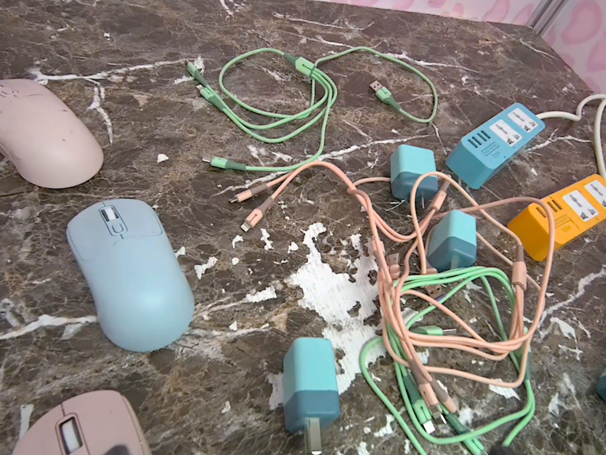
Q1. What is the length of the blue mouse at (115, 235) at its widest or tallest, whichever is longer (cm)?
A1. 10.6 cm

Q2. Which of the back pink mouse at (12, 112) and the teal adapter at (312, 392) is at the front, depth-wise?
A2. The teal adapter

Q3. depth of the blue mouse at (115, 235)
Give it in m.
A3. 0.238 m

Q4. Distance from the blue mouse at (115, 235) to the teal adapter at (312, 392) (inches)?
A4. 6.1 in

